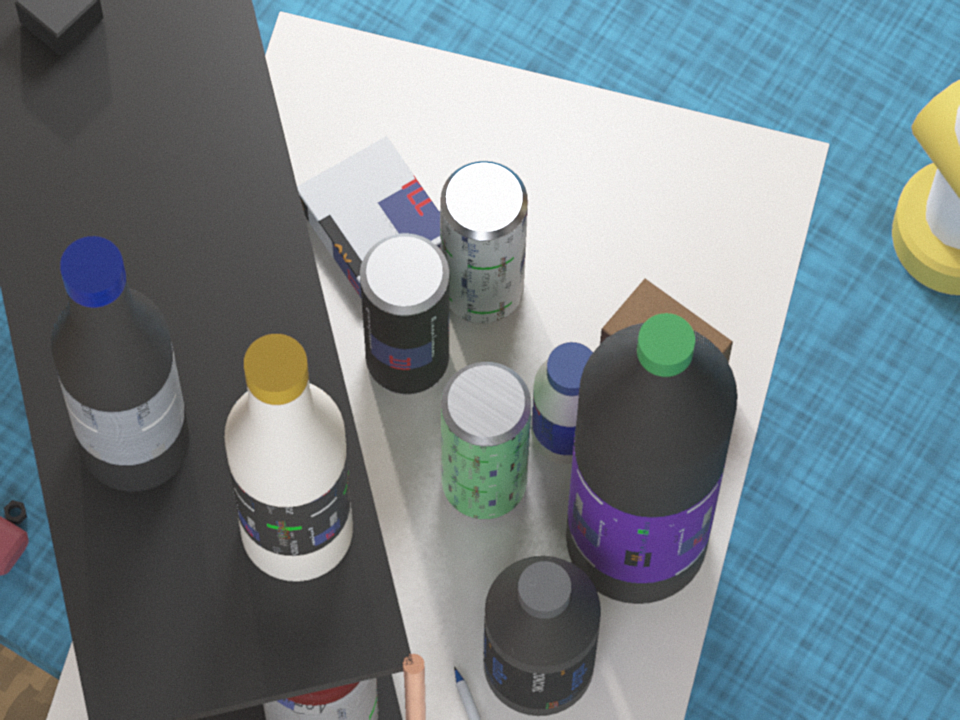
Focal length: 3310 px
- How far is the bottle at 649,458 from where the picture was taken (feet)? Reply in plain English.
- Looking through the camera, the bottle at 649,458 is about 5.9 feet away.
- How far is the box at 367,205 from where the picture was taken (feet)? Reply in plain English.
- Looking through the camera, the box at 367,205 is about 6.9 feet away.
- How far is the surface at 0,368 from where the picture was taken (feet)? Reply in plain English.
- Looking through the camera, the surface at 0,368 is about 6.8 feet away.
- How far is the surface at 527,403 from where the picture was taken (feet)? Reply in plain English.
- Looking through the camera, the surface at 527,403 is about 6.3 feet away.
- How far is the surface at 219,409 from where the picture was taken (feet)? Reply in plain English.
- Looking through the camera, the surface at 219,409 is about 5.9 feet away.
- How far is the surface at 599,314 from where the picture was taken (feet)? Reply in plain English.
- Looking through the camera, the surface at 599,314 is about 6.9 feet away.
